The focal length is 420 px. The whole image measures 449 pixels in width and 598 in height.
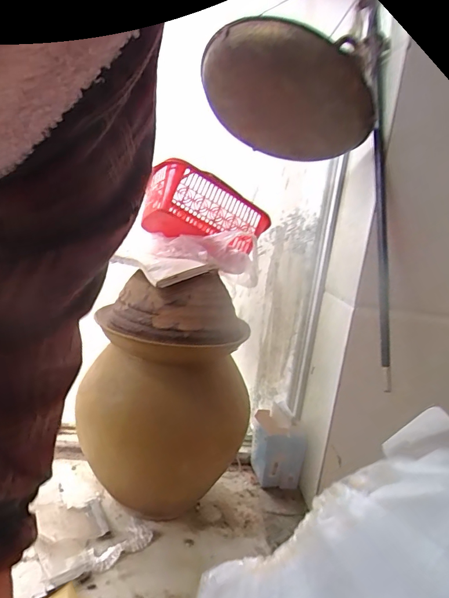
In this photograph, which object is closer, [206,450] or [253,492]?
[206,450]

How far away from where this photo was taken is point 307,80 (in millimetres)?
568

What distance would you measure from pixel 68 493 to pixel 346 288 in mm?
631

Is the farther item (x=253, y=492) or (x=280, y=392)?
(x=280, y=392)

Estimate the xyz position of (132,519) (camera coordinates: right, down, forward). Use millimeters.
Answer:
(-159, 382, 729)

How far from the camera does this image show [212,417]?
0.663 m

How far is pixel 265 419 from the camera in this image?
2.879 feet

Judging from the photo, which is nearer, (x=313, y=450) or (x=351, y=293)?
(x=351, y=293)

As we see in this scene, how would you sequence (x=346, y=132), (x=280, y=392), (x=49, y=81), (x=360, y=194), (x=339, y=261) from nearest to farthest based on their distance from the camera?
(x=49, y=81), (x=346, y=132), (x=360, y=194), (x=339, y=261), (x=280, y=392)

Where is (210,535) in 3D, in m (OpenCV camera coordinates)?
(-0.023, 0.402, 0.715)

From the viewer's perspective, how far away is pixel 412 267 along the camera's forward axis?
78.4 cm

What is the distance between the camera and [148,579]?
0.615 meters

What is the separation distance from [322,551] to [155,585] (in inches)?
25.40

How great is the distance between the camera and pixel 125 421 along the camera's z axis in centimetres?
64.0

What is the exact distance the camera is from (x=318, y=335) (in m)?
0.844

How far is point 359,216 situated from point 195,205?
0.908 feet

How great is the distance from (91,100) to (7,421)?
24.0cm

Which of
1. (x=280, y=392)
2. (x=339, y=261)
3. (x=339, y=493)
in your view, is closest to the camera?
(x=339, y=493)

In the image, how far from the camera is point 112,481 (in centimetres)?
64.2

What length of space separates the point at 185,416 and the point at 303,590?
1.908 feet

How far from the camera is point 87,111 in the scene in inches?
6.25

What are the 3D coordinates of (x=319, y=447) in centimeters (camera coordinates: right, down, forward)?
(18.4, 28.8, 81.4)

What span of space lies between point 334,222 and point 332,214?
0.016 meters
